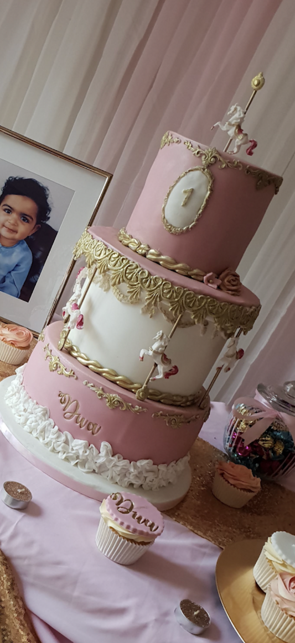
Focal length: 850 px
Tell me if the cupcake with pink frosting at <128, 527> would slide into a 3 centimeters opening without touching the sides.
No.
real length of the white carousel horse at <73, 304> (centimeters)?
Somewhere around 8.2 centimeters.
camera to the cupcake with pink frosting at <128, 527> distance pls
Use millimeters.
The camera is 975 millimeters from the cupcake with pink frosting at <128, 527>.
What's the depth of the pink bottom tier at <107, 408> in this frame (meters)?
Approximately 1.075 meters.
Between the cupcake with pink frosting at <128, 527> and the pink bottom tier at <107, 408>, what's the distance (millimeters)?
Around 164 millimeters.
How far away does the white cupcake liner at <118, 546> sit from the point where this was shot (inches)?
It's about 38.5 inches away.
